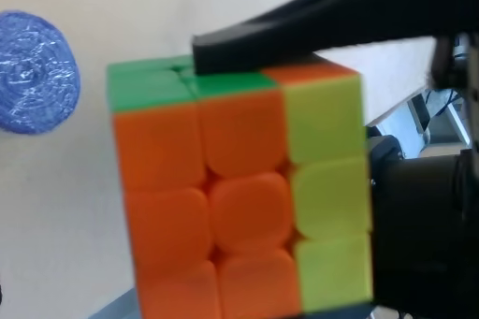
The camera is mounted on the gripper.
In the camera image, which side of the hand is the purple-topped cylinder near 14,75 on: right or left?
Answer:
left
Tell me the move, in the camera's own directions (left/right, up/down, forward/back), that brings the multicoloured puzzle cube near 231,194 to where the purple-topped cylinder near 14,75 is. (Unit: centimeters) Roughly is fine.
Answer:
10 to the left, 4 up, 15 forward
